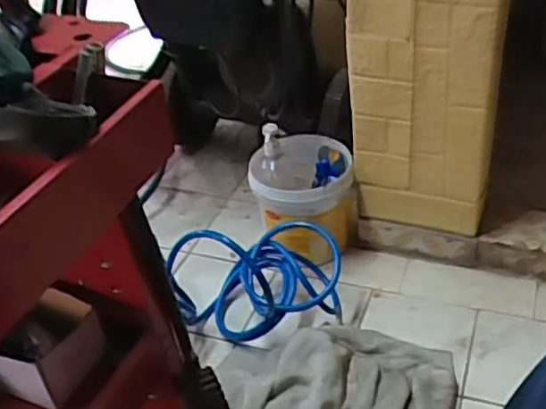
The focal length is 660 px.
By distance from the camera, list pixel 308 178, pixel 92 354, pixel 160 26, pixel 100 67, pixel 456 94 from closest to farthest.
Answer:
pixel 100 67 < pixel 92 354 < pixel 456 94 < pixel 160 26 < pixel 308 178

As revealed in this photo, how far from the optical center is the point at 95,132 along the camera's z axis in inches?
15.16

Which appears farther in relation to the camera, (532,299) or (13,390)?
(532,299)

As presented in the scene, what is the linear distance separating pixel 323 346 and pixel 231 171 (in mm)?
564

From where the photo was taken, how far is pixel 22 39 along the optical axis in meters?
0.476

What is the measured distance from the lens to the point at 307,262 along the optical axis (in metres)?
1.239

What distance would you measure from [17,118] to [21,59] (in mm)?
99

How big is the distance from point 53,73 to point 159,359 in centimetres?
33.1

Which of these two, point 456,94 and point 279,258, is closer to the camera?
point 456,94

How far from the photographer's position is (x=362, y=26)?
960 mm

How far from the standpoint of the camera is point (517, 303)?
116.0 cm

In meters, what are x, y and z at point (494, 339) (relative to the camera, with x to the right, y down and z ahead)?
(0.374, 0.229, 1.092)

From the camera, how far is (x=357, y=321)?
1145mm

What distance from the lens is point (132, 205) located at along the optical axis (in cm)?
53.1

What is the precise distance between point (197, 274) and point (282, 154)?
0.293 m

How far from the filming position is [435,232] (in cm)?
120.6

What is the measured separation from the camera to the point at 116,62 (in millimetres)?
1696

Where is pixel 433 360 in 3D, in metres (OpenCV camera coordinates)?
(0.262, 0.254, 1.057)

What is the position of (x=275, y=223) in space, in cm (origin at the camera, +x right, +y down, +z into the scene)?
(0.5, 3.5, 118.1)

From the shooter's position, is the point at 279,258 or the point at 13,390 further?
the point at 279,258

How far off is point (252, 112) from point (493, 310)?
0.592 metres

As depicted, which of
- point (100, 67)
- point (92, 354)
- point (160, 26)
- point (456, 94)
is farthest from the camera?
point (160, 26)

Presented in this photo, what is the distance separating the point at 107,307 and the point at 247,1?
52.6cm
